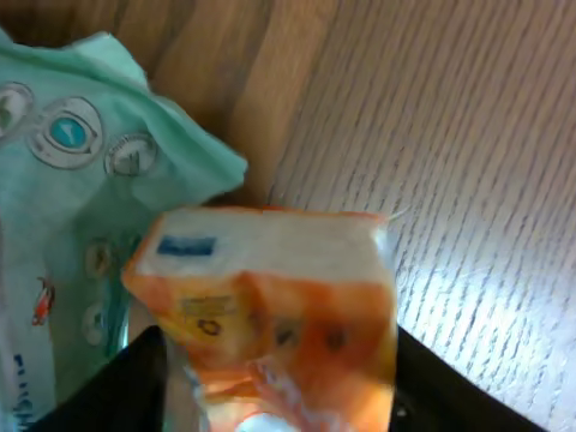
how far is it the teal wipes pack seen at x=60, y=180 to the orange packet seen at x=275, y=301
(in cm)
5.4
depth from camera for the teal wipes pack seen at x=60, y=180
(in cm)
8.2
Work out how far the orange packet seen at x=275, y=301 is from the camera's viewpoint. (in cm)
7.2
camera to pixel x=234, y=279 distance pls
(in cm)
7.3
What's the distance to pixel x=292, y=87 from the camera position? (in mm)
114
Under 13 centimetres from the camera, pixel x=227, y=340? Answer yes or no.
yes
